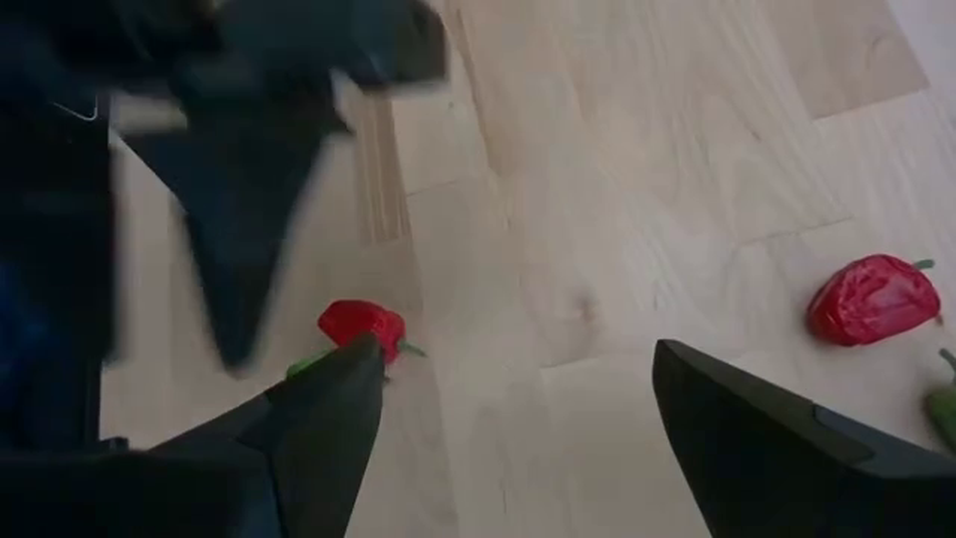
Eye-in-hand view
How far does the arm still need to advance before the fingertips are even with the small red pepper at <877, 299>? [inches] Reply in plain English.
2.3 in from the fingertips.
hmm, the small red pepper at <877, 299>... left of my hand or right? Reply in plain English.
Right, as far as I can tell.
